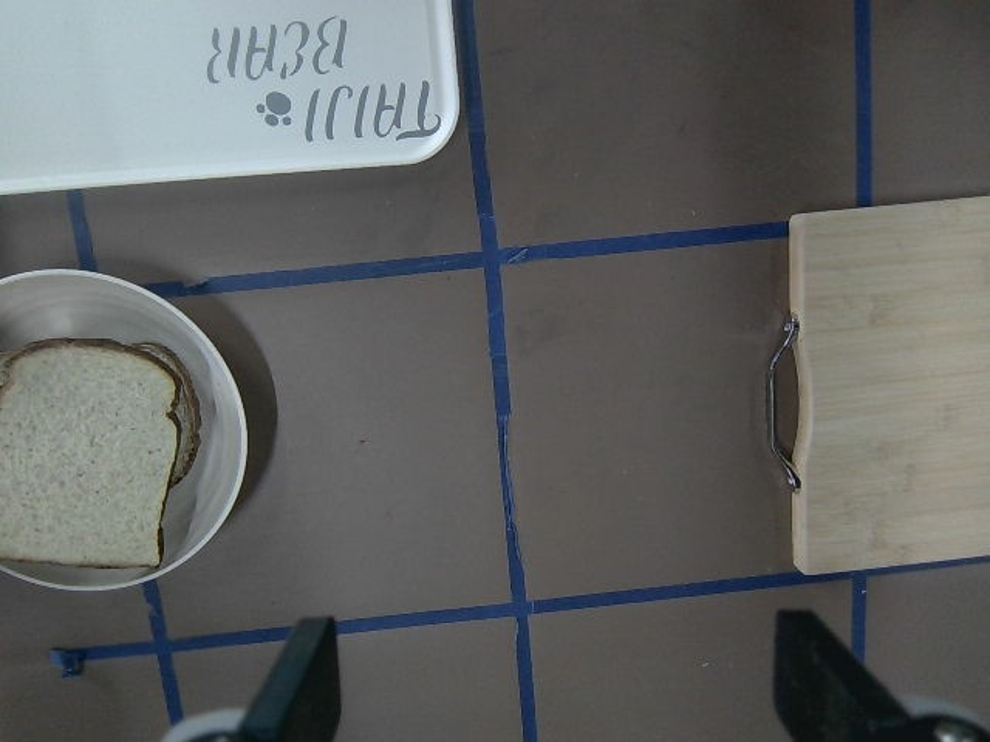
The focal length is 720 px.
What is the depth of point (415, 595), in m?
0.487
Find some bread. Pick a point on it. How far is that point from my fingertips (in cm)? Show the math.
Where the fingertips would meet: pixel (551, 630), depth ≈ 16.0 cm
Bread: pixel (90, 436), depth ≈ 41.4 cm
Forward = object depth - fingertip depth = 41.4 - 16.0 = 25.4 cm
Right of the fingertips ≈ -24.7 cm
Down from the fingertips ≈ -2.0 cm
Distance = sqrt(forward^2 + right^2 + down^2) = sqrt(25.4^2 + (-24.7)^2 + (-2.0)^2) = 35.5 cm
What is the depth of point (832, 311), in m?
0.448
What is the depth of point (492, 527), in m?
0.481
